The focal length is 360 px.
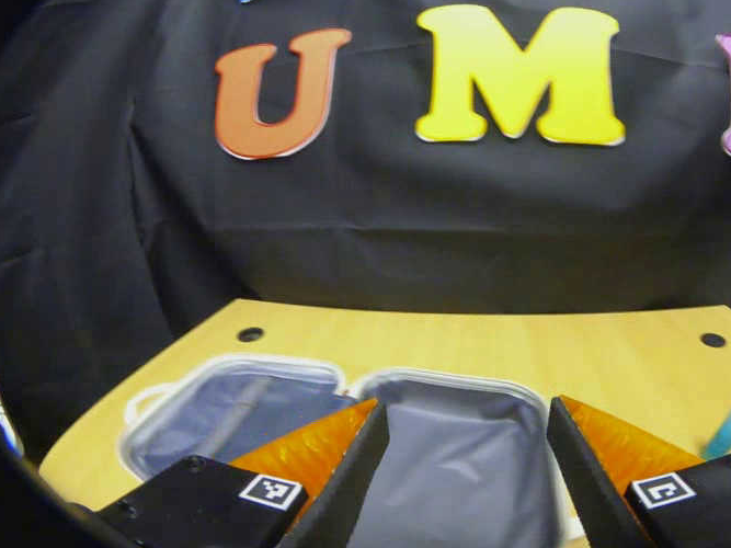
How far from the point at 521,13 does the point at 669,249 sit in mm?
563

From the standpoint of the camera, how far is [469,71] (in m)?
0.466

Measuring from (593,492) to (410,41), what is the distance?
670mm

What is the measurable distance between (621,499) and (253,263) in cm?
75.7

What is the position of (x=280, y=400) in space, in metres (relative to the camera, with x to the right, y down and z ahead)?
(-0.104, 0.157, 0.365)

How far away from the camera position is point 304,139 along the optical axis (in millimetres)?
608

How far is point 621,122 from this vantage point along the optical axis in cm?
40.9

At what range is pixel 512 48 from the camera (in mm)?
426

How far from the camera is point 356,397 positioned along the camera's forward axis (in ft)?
1.103

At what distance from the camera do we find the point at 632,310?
0.534 m

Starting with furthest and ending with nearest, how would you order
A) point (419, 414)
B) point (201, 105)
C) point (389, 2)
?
point (201, 105), point (389, 2), point (419, 414)

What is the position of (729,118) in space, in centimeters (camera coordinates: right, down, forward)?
(62.8, -33.3, 31.2)

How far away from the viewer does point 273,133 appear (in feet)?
2.047

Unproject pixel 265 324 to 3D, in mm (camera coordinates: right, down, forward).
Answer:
(-196, 109, 654)

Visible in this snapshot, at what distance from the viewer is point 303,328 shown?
63.4 centimetres

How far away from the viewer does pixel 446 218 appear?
574 millimetres

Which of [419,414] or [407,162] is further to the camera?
[407,162]

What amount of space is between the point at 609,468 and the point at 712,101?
28.25 inches

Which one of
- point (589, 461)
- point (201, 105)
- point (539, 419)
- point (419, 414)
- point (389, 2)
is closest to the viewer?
point (589, 461)

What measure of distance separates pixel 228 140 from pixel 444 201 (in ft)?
1.572

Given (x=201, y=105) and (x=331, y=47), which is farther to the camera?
(x=201, y=105)

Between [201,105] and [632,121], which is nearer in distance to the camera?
[632,121]

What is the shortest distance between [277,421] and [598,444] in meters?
0.321
